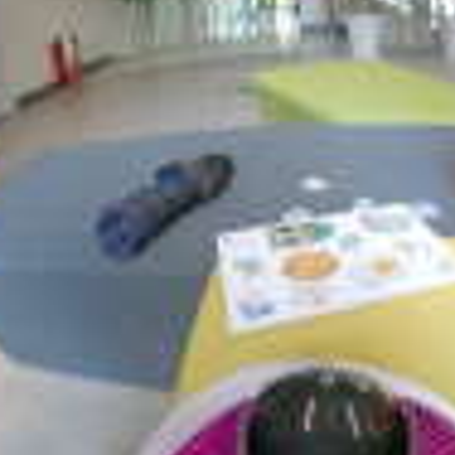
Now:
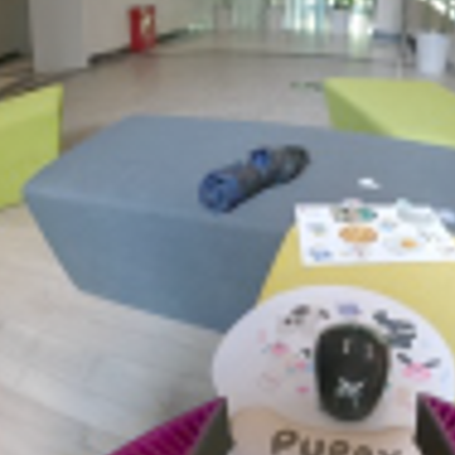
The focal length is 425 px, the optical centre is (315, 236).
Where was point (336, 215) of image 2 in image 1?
[275, 239]
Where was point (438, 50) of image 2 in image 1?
[370, 32]
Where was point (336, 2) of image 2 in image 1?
[259, 2]
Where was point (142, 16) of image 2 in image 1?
[65, 48]
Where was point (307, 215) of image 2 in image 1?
[234, 248]
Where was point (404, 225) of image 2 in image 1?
[373, 237]
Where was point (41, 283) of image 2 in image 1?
out of view
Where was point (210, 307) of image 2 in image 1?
[150, 368]
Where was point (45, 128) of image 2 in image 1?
out of view
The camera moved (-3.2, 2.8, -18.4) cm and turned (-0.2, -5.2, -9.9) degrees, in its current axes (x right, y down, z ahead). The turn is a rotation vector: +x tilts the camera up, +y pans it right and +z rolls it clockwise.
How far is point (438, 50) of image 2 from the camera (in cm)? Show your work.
Same point in image 1: (370, 32)
Lens distortion: too large to triangulate
Depth: about 356.6 cm
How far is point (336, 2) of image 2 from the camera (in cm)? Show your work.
Same point in image 1: (259, 2)
Lens distortion: too large to triangulate
Depth: about 554.4 cm
